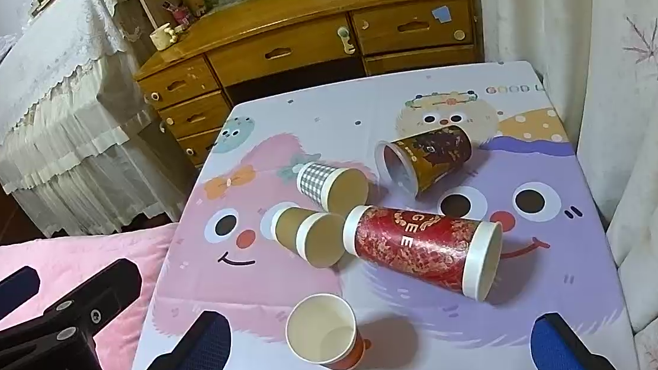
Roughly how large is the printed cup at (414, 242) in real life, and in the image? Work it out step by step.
Actual size ≈ 18.9 cm
Edge pixels: (345, 225), (497, 264)
Apparent size = √((497 − 345)² + (264 − 225)²) = 157 px
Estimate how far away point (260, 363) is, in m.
0.428
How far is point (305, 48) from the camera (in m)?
1.102
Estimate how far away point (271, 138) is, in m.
0.722
